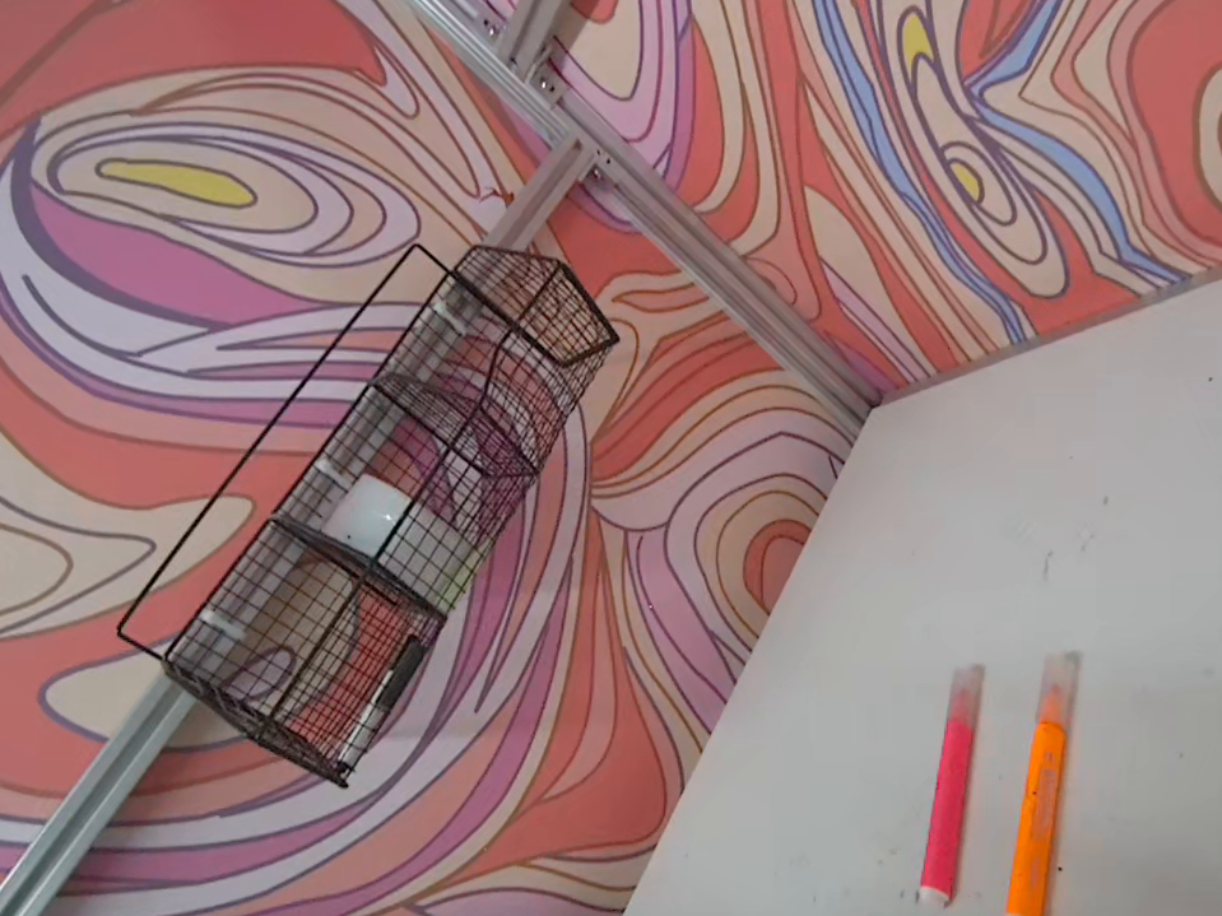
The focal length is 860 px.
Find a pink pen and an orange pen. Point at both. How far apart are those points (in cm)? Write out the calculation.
Pink pen: at (949, 793), depth ~ 47.1 cm
Orange pen: at (1041, 793), depth ~ 42.2 cm
Offset in the image plane ~ 3.5 cm
Depth offset = 47.1 - 42.2 = 4.9 cm
Straight-line distance = sqrt(offset in the image plane**2 + depth offset**2) = sqrt(3.5**2 + 4.9**2) = 6.0 cm
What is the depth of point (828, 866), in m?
0.529
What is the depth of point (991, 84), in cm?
58.5
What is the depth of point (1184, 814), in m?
0.369
